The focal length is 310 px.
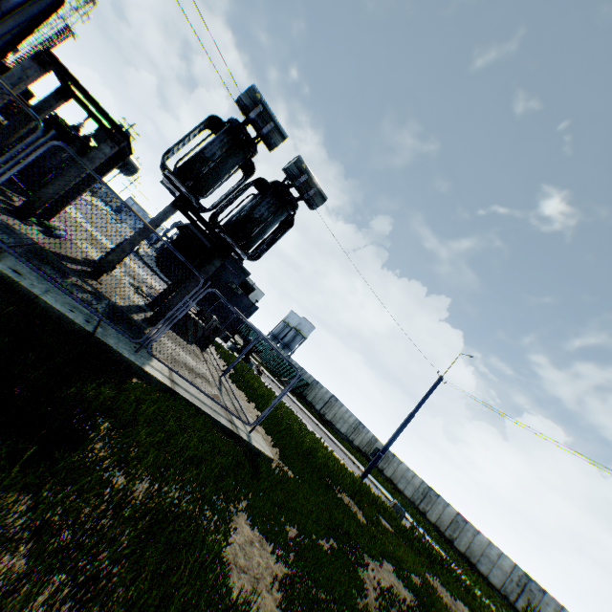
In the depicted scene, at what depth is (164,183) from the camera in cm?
1123

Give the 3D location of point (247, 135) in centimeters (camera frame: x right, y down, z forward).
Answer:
(-194, -563, 1009)

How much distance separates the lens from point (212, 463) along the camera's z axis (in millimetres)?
5305

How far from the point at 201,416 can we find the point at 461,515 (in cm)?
3854

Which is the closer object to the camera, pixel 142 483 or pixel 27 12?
pixel 142 483

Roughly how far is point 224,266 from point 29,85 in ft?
95.6

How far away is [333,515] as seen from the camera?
716 centimetres

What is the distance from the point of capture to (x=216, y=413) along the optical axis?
7.62 m

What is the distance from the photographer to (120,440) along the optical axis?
12.6 ft

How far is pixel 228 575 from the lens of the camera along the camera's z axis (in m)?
3.50

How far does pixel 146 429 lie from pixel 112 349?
2.24m

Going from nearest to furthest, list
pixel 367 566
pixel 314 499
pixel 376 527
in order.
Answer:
pixel 367 566, pixel 314 499, pixel 376 527

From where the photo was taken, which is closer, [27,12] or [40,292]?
[40,292]

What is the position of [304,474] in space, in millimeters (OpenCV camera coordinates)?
(-43, 5046, 9148)

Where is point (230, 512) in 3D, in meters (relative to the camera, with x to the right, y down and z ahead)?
(-1.14, 3.13, 4.65)

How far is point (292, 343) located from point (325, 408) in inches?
1147

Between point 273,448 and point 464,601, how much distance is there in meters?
6.37

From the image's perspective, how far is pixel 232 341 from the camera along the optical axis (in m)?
31.3

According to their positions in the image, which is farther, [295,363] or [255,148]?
[295,363]

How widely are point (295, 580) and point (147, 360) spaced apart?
5.06 metres

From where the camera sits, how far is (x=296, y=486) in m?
7.51

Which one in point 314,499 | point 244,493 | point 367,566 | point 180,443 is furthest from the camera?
point 314,499

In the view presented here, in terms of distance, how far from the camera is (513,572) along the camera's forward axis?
28172 millimetres
